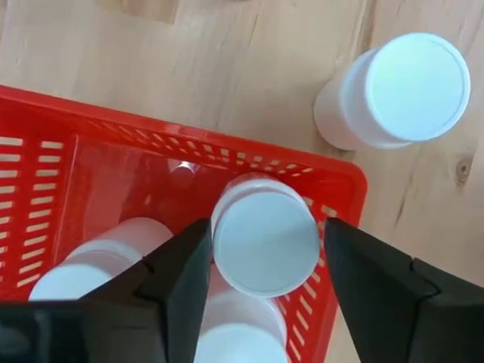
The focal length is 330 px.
How far is the pill bottle seen at (265, 242) from where the picture was taken?
1. 7.2 centimetres
2. 10.5 centimetres
2
tool tip to the red basket seen at (15, 162), in tool frame
1. right 11.1 centimetres; up 1.3 centimetres; forward 4.1 centimetres
2. left 11.1 centimetres; up 1.3 centimetres; forward 4.1 centimetres
2
How far sideways must you move the gripper to be aligned with the pill bottle seen at (265, 242)? Give it in cm.
Left 0.4 centimetres.
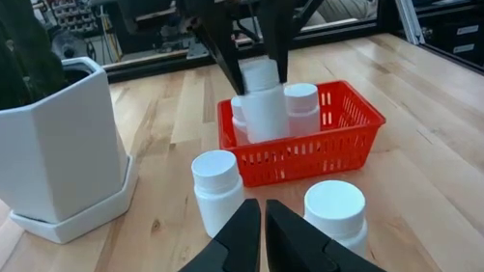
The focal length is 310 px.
How far is the white angular ceramic pot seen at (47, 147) from where the picture was taken?
1. 17.4 centimetres
2. 26.2 centimetres
2
How far sideways must you move the gripper to be aligned with the white angular ceramic pot?
1. right 16.8 centimetres
2. left 16.8 centimetres
2
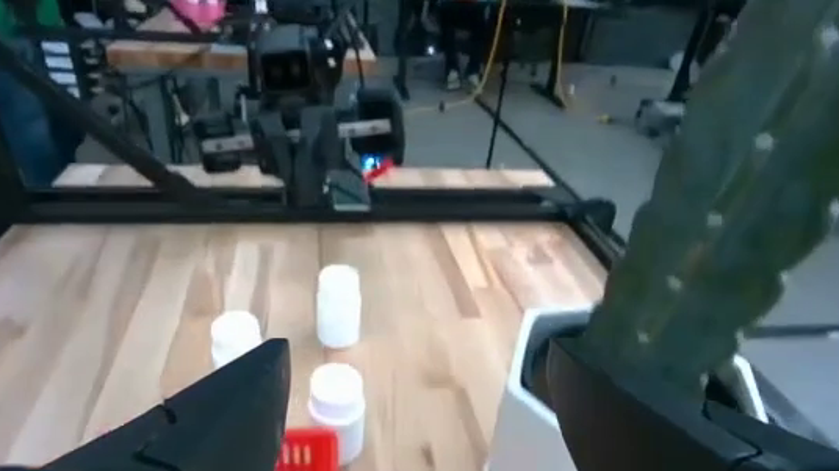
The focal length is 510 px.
How far is the cactus seen at (741, 172) from where the picture was taken?
1. 18.6 centimetres
2. 11.4 centimetres
1
How far sideways must you move the gripper to be aligned with the cactus seen at (741, 172)?
1. left 12.1 centimetres
2. right 12.1 centimetres
2
